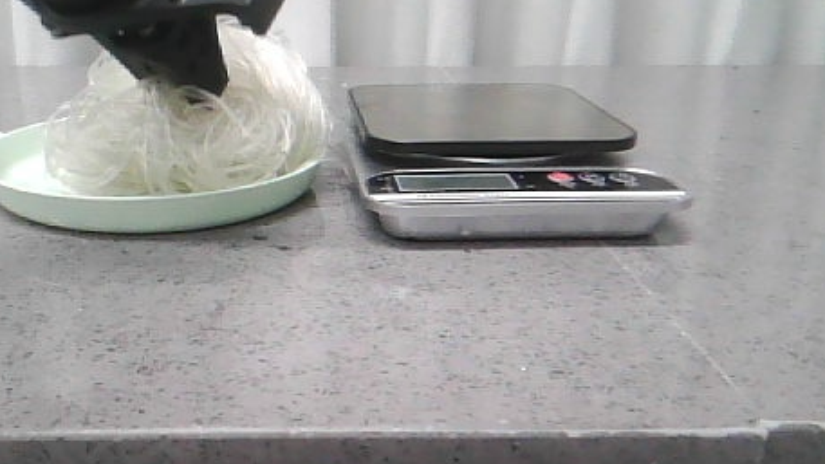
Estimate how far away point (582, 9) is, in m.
0.829
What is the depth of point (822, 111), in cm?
87.1
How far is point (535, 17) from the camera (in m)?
0.897
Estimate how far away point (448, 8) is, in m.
0.825
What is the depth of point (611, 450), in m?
0.262
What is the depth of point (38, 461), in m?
0.261
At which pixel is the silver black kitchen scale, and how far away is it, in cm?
(497, 161), 43.3 cm
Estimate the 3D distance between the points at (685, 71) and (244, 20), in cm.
70.5
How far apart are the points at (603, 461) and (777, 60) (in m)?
0.806
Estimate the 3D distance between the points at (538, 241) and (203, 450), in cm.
20.3
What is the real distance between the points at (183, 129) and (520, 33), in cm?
59.6
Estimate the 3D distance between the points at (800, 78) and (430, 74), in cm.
39.0
